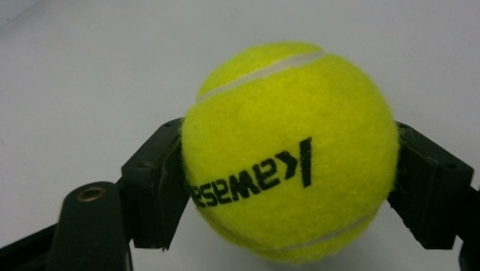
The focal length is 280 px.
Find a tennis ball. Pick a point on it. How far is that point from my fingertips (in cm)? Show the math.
Where the fingertips would meet: at (281, 134), depth ≈ 11.2 cm
Tennis ball: at (291, 132), depth ≈ 6.4 cm
Ahead = object depth - fingertip depth = 6.4 - 11.2 = -4.8 cm
Right of the fingertips ≈ -0.2 cm
Down from the fingertips ≈ -0.3 cm
Straight-line distance = sqrt(ahead^2 + right^2 + down^2) = sqrt((-4.8)^2 + (-0.2)^2 + (-0.3)^2) = 4.8 cm
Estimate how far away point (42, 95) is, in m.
0.171
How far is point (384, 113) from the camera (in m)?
0.072
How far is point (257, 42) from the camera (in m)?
0.181
